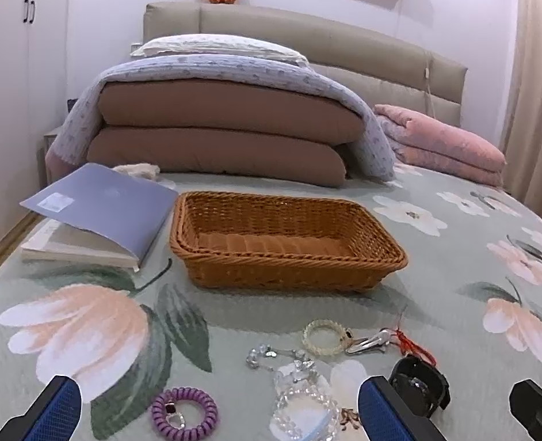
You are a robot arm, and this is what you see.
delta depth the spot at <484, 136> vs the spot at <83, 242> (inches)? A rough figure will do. 71 inches, approximately.
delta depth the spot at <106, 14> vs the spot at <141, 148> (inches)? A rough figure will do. 37 inches, approximately.
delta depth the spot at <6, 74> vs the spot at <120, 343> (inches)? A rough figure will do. 33 inches, approximately.
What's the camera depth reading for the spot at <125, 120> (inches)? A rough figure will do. I'd estimate 29 inches.
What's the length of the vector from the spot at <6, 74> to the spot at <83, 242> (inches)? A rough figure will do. About 52 inches.
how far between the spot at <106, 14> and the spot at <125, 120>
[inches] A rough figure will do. Just about 60 inches.
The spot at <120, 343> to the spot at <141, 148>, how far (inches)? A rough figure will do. 22 inches
